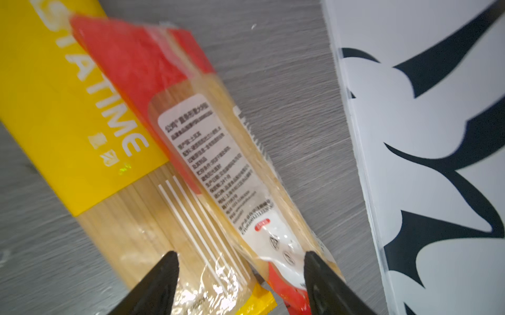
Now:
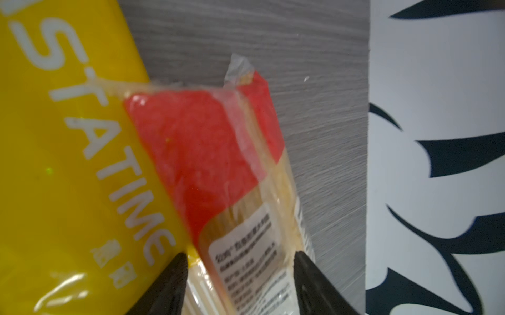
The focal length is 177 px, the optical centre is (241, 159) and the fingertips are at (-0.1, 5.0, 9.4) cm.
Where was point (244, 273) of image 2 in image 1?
[194, 142]
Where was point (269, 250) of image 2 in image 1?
[216, 131]
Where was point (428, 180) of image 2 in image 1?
[413, 101]
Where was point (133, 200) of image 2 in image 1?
[113, 109]
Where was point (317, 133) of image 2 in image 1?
[275, 71]
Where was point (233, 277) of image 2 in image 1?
[185, 144]
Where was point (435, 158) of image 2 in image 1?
[414, 76]
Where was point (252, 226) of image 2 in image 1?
[192, 107]
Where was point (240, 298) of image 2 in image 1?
[197, 164]
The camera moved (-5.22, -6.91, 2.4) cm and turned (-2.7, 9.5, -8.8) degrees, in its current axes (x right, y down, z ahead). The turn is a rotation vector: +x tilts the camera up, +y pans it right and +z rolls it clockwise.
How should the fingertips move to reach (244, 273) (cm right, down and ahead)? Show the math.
In image 1: (194, 142)
Lens distortion: small
With the camera's turn undone = (194, 142) rotated by (2.7, -9.5, 8.8) degrees = (165, 122)
Parallax in y = 122 - 273 = -151 px
Pixels from centre = 122 - 159 = -37 px
Depth = (focal length * move down - pixels from centre * move ahead) / parallax = (177 * (-6.91) - (-37) * 2.4) / (-151) = (-1223.07 - (-88.8)) / (-151) = -1134.27 / (-151) = 7.5 cm
Right of the camera: about 0.1 cm
Down from the camera: about 4.5 cm
From the fingertips = (right, down, depth) - fingertips = (0.1, 4.5, 7.5) - (-0.1, 5.0, 9.4) = (0.2, -0.5, -1.9) cm
Would the fingertips close on that exact spot? maybe
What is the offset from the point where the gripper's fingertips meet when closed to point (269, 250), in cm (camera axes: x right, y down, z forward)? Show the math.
In image 1: (216, 131)
Lens distortion: small
With the camera's turn undone = (216, 131) rotated by (2.7, -9.5, 8.8) degrees = (190, 115)
Parallax in y = 115 - 250 = -135 px
Pixels from centre = 115 - 159 = -44 px
Depth = (focal length * move down - pixels from centre * move ahead) / parallax = (177 * (-6.91) - (-44) * 2.4) / (-135) = (-1223.07 - (-105.6)) / (-135) = -1117.47 / (-135) = 8.3 cm
Right of the camera: about 1.3 cm
Down from the camera: about 4.0 cm
From the fingertips = (right, down, depth) - fingertips = (1.3, 4.0, 8.3) - (-0.1, 5.0, 9.4) = (1.4, -1.0, -1.1) cm
Would the fingertips close on that exact spot? maybe
